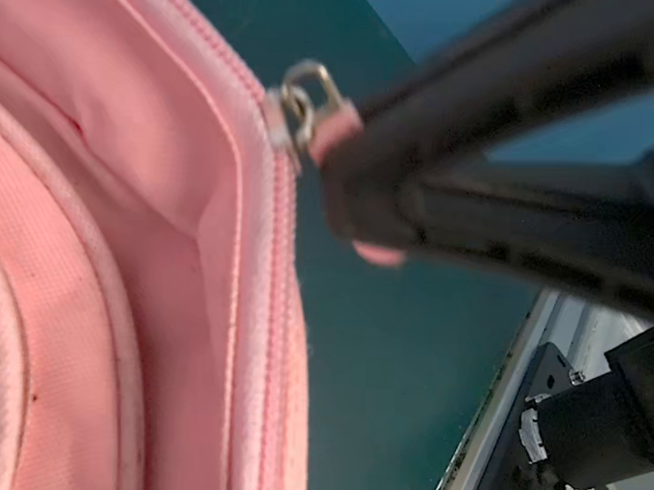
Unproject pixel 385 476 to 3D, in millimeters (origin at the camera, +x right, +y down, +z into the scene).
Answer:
(29, 118, 331)

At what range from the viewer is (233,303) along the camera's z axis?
97 millimetres

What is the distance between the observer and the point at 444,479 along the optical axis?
36.0cm

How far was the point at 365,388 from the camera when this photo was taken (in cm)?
35.2

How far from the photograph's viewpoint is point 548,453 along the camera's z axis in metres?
0.41

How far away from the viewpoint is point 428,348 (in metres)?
0.41

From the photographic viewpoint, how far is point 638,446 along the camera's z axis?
0.38 m

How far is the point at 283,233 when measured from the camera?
0.329 ft

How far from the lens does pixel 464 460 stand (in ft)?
1.24

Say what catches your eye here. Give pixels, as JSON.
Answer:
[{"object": "silver slider", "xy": [301, 104]}]

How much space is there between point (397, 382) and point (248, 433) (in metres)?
0.29

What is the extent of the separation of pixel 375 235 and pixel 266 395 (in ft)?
0.10

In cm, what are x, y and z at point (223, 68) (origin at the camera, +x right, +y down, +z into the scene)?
(-1.8, -2.7, 10.1)
